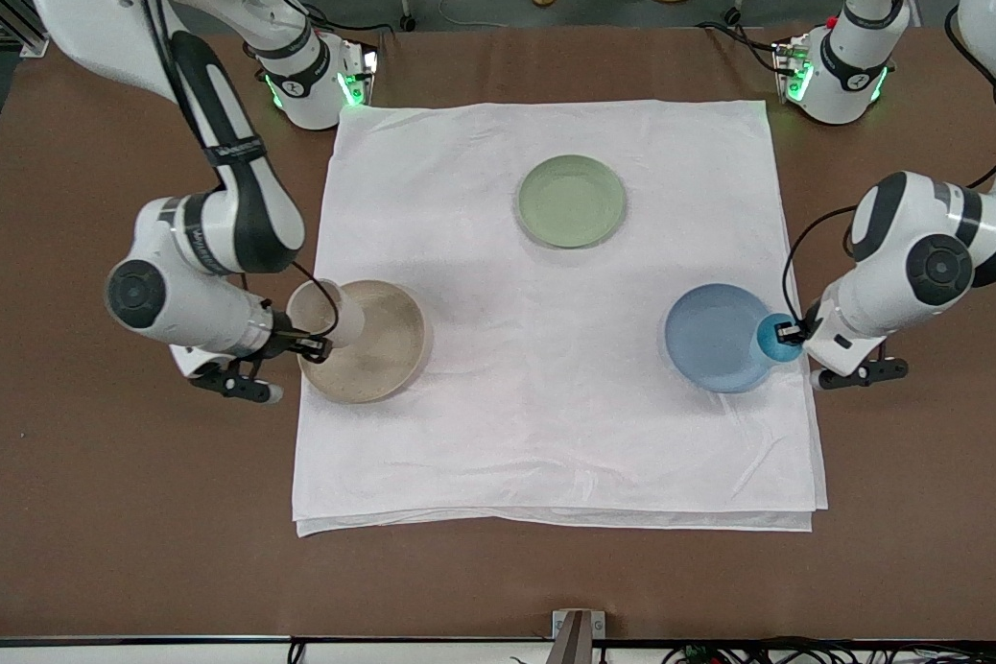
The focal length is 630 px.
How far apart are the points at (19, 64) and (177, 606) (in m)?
1.20
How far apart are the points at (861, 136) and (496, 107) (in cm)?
73.0
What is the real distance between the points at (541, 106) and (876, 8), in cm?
61.6
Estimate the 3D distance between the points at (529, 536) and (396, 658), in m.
0.26
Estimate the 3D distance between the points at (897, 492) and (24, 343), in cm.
153.9
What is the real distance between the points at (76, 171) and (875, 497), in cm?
161.4
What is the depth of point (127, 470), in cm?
105.8
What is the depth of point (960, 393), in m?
1.08
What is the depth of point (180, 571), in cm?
100.0
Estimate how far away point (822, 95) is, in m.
1.24
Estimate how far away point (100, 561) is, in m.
1.01
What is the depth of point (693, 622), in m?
0.96
